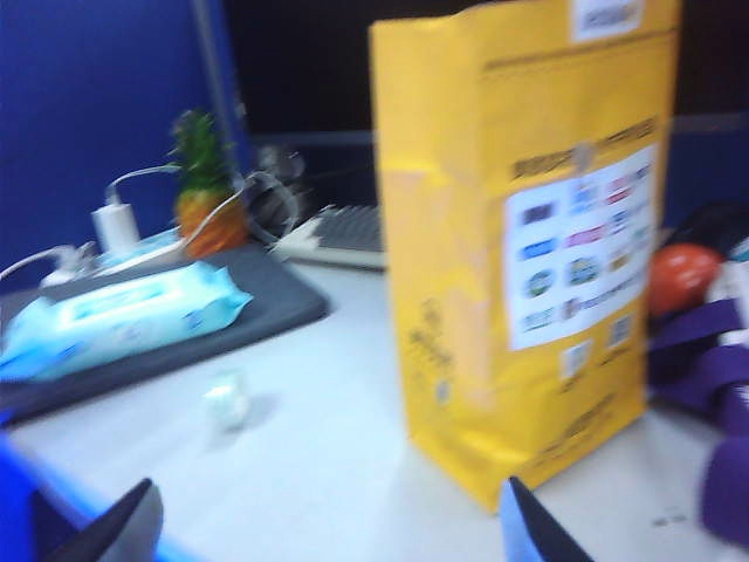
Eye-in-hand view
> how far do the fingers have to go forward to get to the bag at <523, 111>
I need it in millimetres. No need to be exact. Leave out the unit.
180
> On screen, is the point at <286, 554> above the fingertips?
no
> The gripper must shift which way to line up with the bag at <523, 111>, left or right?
right
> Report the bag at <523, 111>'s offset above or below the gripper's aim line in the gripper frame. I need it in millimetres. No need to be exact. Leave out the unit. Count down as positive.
-21
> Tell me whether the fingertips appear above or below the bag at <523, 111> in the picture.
below
